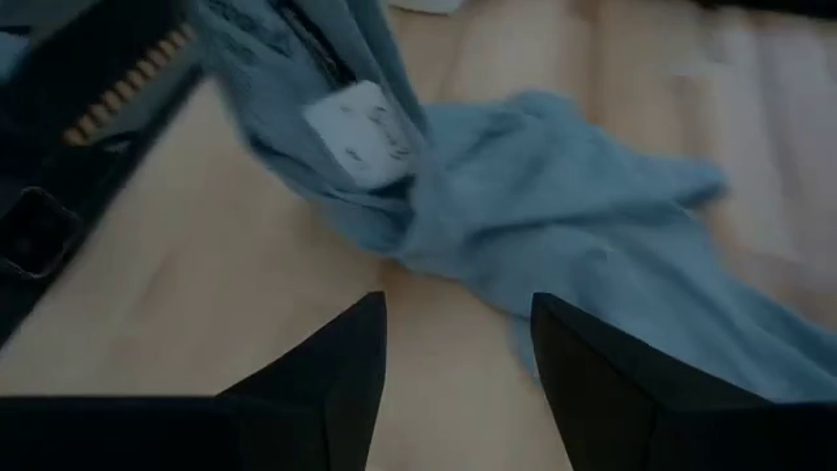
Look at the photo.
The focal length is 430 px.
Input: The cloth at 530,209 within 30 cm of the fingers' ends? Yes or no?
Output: yes
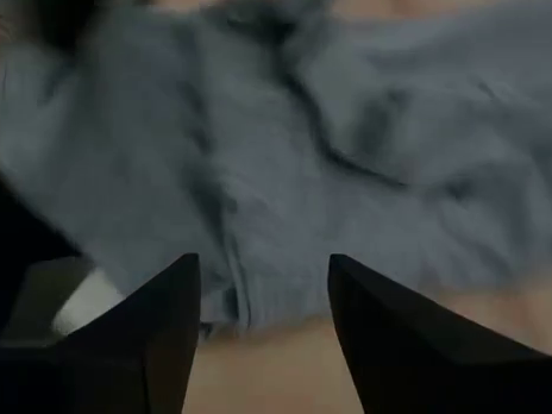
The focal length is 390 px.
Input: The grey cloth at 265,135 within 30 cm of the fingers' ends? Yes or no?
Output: yes
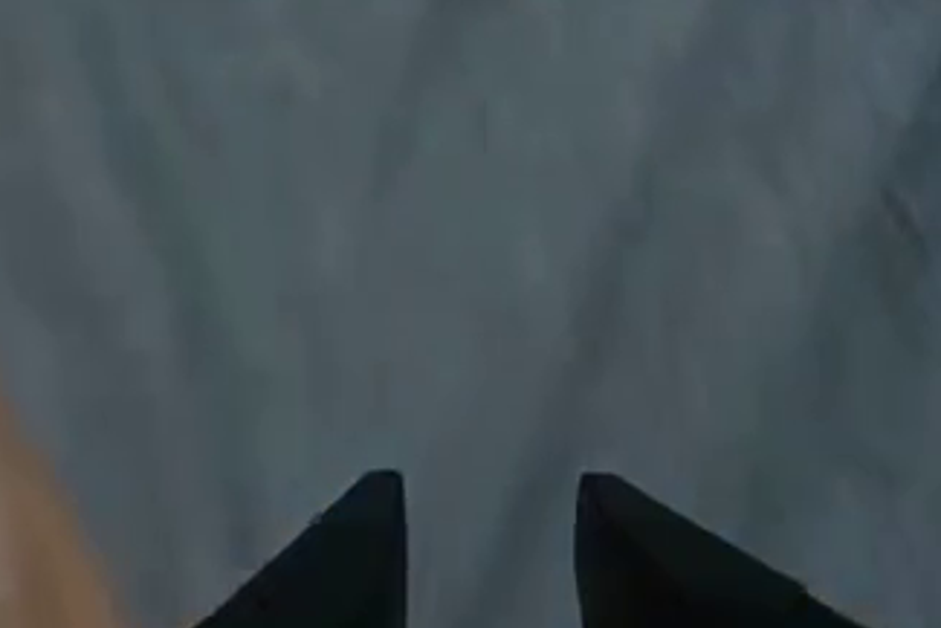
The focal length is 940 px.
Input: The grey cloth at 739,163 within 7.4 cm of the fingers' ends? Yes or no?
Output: no
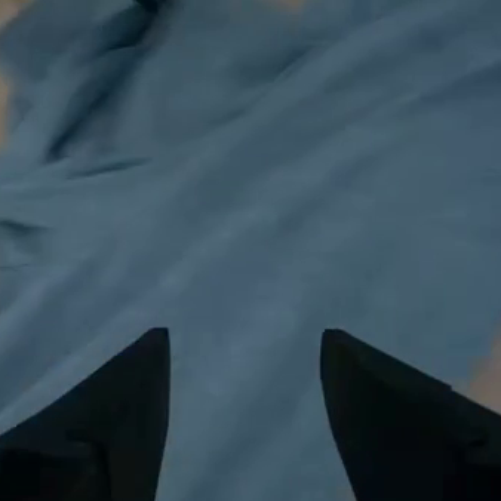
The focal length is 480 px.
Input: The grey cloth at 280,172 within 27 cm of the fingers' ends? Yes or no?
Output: yes
